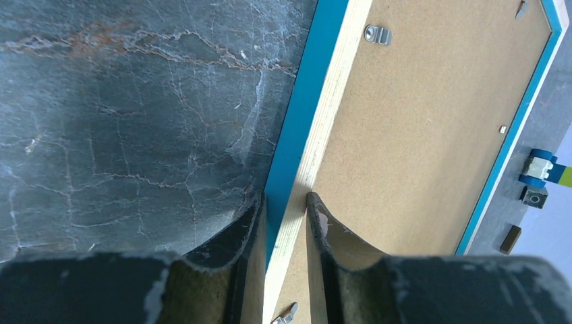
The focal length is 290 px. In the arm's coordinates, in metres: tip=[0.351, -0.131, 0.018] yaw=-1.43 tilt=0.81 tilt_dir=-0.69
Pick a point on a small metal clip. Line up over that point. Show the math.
Small metal clip: at (378, 35)
Spot straight below the gripper: (286, 199)
Offset right in the image: about 0.061 m
Offset up in the image: about 0.078 m
Image right, in the arm's axes = (cos(yaw), sin(yaw)) = (cos(-1.43), sin(-1.43)) = (0.140, -0.990)
Image up, in the arm's axes = (-sin(yaw), cos(yaw)) = (0.990, 0.140)
Move = offset right * image right + offset up * image up = 0.061 * (0.140, -0.990) + 0.078 * (0.990, 0.140) = (0.086, -0.049) m
New position = tip + move = (0.351, -0.131) + (0.086, -0.049) = (0.437, -0.180) m
Distance to move = sqrt(0.086^2 + (-0.049)^2) = 0.099 m
Already lined up (within 0.02 m)? 0.099 >= 0.02, so no
